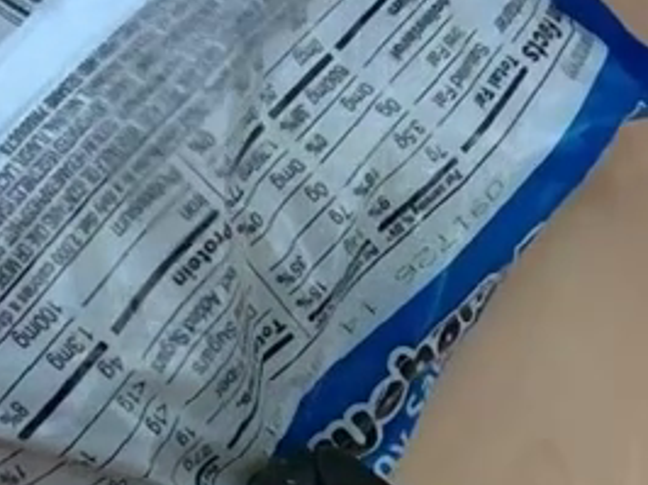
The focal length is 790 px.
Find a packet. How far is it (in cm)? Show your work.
Position in the image: (144, 279)
Edges: (5, 37), (416, 418)
Size in pixels = sqrt((416 - 5)**2 + (418 - 37)**2) = 560 px
True size ~ 7.7 cm
Distance from the camera = focal length * true size / size in pixels = 790 * 7.7 / 560 = 10.9 cm
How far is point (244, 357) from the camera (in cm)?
10.7
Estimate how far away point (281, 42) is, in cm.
11.6
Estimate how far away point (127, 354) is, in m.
0.10
